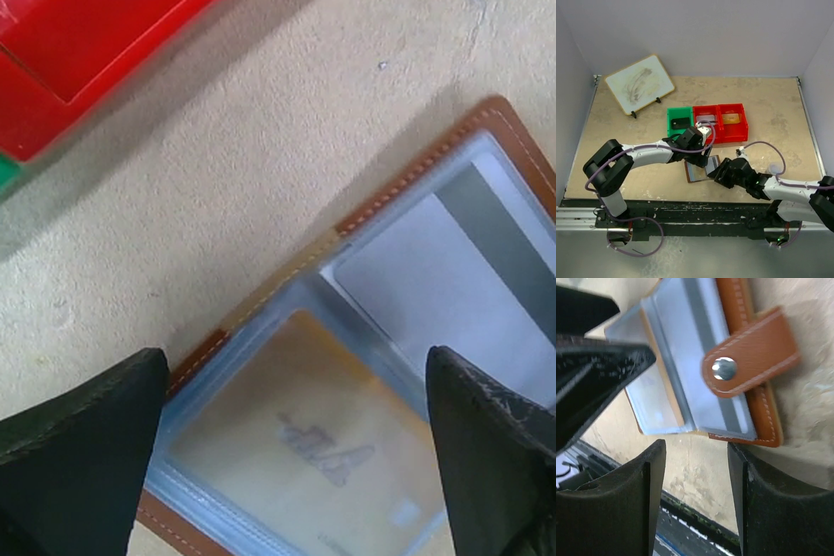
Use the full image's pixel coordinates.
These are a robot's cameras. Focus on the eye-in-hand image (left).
Checking alignment with the grey striped card at (x=474, y=277): does the arm go left or right? Use a full sentence.
Answer:
To bring the tool in line with the grey striped card at (x=474, y=277), nudge it right.
Question for the scene: gripper goes 1 cm ahead in its facing direction — is the grey striped card at (x=474, y=277) still beyond it?
Answer:
yes
fingertips to the tan card at (x=305, y=468) under 8 cm?
Answer:
yes
